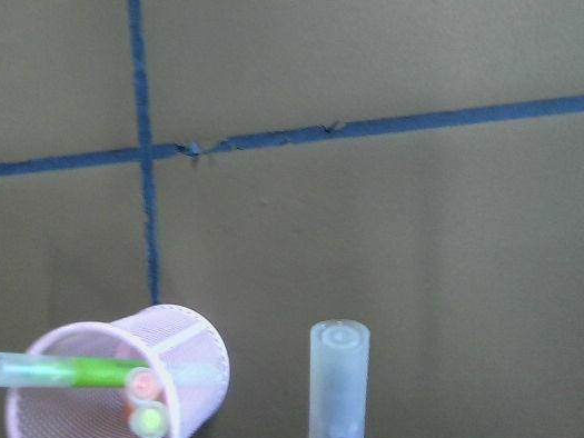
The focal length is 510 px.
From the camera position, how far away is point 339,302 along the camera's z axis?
327 mm

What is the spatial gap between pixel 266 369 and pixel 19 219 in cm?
20.6

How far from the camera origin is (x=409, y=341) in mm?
319

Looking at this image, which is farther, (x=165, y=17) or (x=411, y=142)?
(x=165, y=17)

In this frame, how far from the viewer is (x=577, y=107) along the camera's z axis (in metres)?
0.306

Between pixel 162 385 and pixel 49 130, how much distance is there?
8.70 inches

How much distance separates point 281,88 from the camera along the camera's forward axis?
1.108 ft

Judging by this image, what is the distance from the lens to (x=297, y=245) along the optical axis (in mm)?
333

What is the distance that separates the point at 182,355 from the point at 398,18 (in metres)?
0.244

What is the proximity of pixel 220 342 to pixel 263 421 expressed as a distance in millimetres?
57

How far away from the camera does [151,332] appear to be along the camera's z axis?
0.277 meters

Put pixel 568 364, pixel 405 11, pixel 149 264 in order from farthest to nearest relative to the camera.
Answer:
1. pixel 149 264
2. pixel 405 11
3. pixel 568 364

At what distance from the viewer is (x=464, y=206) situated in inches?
12.43

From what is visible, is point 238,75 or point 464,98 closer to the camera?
point 464,98

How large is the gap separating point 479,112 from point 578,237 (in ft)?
0.308

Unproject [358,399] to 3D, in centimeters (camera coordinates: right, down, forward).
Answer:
(1.9, 5.2, 15.1)

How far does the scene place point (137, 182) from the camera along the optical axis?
13.92 inches

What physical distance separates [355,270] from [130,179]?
16.5cm

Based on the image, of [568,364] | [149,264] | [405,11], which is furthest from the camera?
[149,264]

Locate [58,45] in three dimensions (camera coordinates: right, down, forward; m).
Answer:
(-0.169, -0.126, 0.367)

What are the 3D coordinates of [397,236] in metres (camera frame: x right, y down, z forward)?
(0.066, 0.011, 0.322)

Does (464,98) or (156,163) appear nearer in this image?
(464,98)

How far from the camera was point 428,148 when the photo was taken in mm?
320
